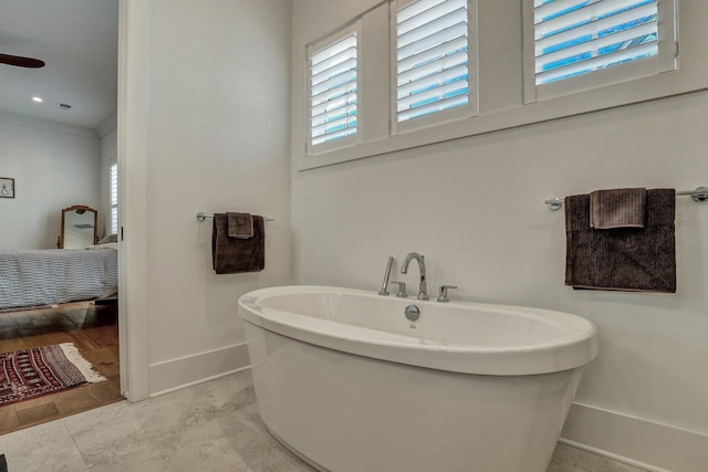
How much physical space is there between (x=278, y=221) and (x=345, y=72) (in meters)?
1.17

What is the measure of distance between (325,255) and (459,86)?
1366 mm

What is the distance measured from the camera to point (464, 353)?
0.92 m

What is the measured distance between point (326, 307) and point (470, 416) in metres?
1.19

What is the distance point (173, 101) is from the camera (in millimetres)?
2049

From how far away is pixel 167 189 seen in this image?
2.03 metres

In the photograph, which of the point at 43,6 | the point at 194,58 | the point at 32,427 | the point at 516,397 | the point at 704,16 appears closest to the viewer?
the point at 516,397

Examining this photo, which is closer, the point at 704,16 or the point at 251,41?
the point at 704,16

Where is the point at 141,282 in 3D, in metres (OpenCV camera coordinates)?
(-1.19, 0.26, 1.91)

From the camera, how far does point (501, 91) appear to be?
1.64 meters

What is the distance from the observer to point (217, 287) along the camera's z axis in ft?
7.41

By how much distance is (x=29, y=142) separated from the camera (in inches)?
215

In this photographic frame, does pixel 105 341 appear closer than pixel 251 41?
No

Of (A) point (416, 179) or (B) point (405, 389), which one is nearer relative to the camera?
(B) point (405, 389)

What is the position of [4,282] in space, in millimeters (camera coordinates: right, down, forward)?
(-3023, 402, 2959)

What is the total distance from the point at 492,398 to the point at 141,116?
2.15 m

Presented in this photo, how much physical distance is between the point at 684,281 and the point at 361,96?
1850mm

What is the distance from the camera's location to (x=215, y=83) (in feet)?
7.38

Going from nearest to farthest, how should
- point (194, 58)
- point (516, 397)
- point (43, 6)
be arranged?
point (516, 397), point (194, 58), point (43, 6)

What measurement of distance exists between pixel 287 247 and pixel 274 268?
192mm

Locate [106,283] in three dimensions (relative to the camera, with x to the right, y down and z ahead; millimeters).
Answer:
(-2532, 487, 3498)

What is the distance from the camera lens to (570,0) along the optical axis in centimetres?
145

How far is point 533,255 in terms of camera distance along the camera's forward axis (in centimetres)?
156
